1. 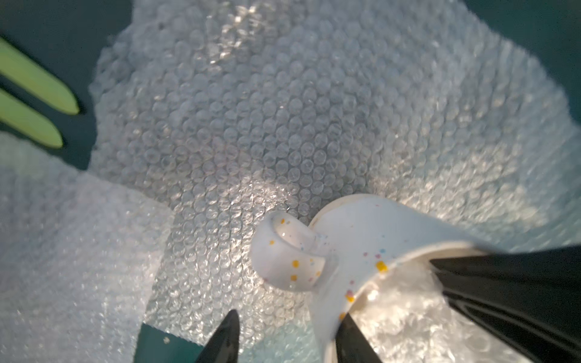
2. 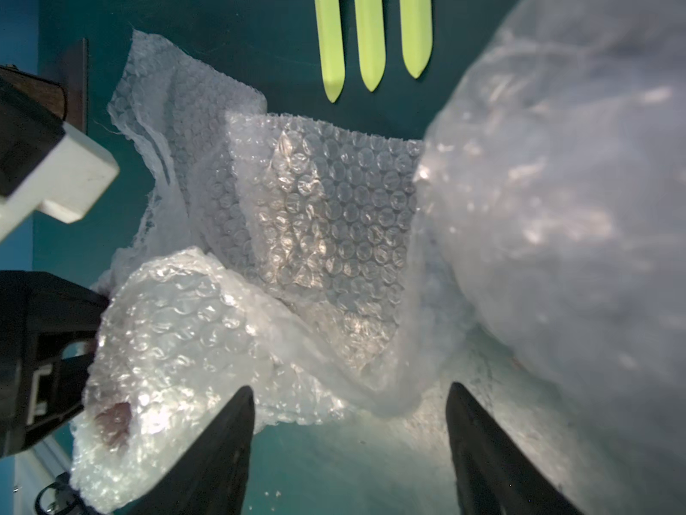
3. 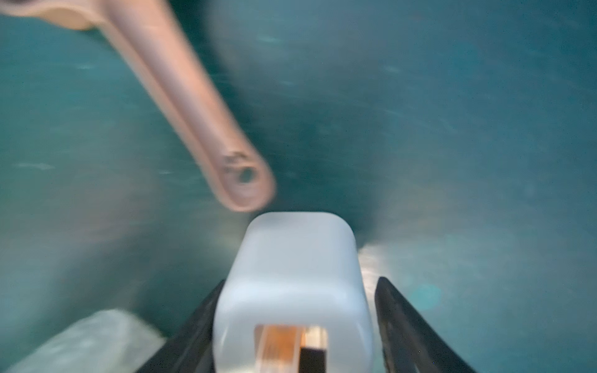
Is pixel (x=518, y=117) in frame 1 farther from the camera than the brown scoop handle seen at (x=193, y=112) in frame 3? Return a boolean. true
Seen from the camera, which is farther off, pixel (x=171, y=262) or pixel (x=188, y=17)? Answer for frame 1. pixel (x=171, y=262)
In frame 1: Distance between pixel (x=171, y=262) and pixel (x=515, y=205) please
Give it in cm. 28.7 cm
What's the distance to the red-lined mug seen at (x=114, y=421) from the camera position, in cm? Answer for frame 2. 14.9 cm
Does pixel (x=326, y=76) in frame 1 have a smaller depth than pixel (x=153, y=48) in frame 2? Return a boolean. true
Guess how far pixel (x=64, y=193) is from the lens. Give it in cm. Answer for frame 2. 11.1 cm
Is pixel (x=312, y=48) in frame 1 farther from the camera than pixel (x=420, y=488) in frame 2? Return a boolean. false
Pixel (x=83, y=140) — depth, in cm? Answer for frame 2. 11.3 cm
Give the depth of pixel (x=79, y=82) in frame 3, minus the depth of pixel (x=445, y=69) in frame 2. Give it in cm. -4.6 cm
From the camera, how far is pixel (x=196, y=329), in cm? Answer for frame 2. 13.3 cm
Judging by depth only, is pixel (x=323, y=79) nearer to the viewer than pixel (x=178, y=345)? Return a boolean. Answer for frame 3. false
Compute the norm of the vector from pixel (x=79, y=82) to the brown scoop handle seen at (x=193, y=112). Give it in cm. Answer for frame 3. 6.7 cm
